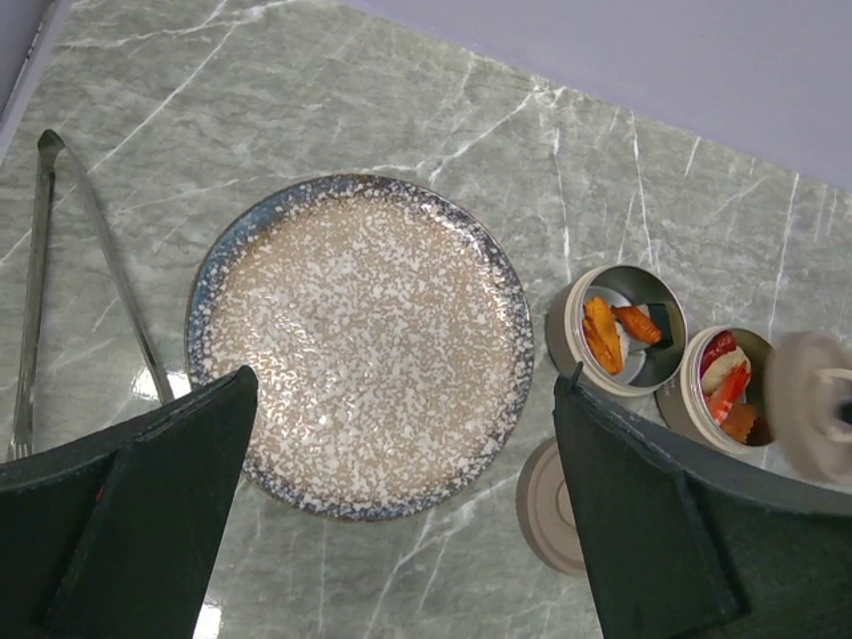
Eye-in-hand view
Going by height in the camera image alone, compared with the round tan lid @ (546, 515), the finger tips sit higher.
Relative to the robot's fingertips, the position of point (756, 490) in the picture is lower.
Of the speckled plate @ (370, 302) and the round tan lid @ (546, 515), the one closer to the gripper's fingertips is the speckled plate.
